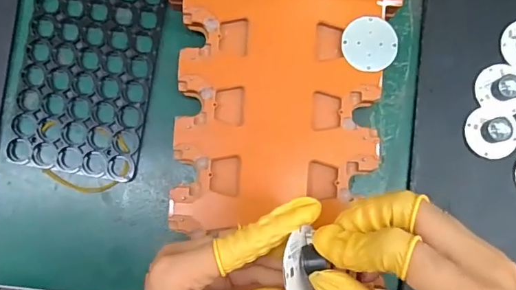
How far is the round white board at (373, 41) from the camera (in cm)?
31.8
